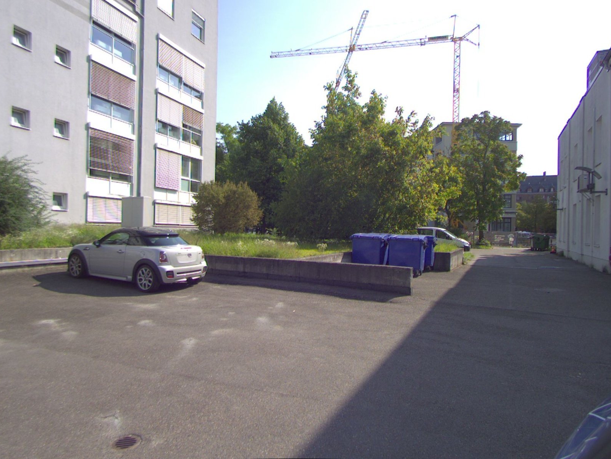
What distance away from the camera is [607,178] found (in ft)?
55.2

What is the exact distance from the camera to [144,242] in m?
8.60

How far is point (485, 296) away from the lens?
8785 mm

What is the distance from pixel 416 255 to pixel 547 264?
10799 millimetres

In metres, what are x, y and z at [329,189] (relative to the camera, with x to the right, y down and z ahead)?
(1.12, -1.79, 17.83)

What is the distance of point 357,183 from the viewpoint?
17.9 metres

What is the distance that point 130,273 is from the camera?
862 cm

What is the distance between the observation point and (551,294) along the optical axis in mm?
9596

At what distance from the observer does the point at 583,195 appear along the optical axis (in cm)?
2121

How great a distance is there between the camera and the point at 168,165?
2249cm

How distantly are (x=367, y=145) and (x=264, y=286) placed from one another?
31.5 feet

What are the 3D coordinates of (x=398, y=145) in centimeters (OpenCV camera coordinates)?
(413, -361, 1701)

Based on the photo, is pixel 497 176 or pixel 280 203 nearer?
pixel 280 203

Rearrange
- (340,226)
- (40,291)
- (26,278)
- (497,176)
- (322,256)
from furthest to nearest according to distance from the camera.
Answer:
(497,176)
(340,226)
(322,256)
(26,278)
(40,291)

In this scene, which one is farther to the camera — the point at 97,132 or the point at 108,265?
the point at 97,132

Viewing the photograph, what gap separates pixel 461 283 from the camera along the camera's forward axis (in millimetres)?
11124

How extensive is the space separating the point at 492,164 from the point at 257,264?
38181 mm

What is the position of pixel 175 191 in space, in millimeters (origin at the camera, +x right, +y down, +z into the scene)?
(-8066, -2289, 23371)

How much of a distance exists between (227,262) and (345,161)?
1265 centimetres

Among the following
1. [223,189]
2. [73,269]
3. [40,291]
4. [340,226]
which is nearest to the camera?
[40,291]

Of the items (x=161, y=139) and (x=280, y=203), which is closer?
(x=280, y=203)

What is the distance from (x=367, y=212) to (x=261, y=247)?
8.72 meters

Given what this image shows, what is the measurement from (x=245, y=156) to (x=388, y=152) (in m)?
20.1
